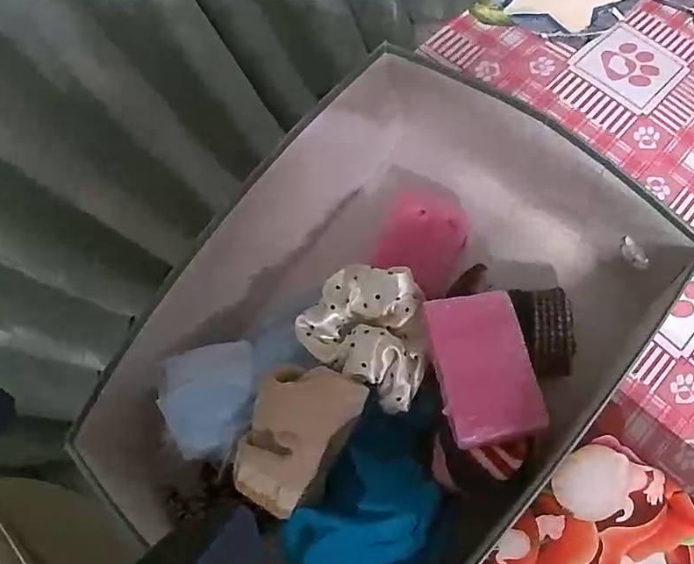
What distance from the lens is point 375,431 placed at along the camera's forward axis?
11.04 inches

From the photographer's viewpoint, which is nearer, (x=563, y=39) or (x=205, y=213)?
(x=563, y=39)

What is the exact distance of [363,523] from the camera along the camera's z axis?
22.3cm

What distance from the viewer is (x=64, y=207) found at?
0.700 m

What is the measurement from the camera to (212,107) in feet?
2.616

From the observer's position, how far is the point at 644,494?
0.209 meters

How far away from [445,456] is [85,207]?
2.206ft

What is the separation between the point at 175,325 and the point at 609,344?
0.251m

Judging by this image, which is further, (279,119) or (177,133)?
(279,119)

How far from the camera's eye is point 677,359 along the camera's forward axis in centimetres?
28.0

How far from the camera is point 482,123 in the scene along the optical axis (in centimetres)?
28.6

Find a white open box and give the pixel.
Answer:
(263, 163)

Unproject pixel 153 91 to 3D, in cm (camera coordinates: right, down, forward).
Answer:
(-27.7, -26.2, 68.4)

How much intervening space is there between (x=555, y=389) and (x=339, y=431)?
0.424ft

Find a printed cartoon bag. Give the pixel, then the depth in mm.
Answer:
(605, 549), 205 mm

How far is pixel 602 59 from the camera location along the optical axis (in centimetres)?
35.3

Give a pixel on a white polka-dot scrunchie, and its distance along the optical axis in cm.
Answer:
(364, 321), 28.2 cm

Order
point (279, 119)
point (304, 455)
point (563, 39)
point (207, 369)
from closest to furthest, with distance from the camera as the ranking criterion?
point (304, 455), point (207, 369), point (563, 39), point (279, 119)

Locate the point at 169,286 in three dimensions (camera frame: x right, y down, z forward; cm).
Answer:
(-9.4, 0.0, 27.4)

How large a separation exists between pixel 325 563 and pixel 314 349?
0.110 m

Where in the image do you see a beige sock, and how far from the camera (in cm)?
(298, 444), 24.4 cm
